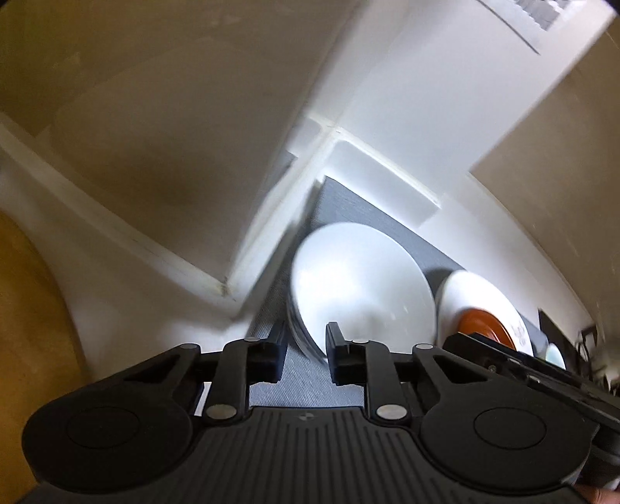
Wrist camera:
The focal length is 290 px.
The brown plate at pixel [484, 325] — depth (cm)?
29

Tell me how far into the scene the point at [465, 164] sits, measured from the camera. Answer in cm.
27

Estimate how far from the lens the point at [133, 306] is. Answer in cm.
17

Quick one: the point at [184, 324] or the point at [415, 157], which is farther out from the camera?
point at [415, 157]

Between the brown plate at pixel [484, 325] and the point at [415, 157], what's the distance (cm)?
21

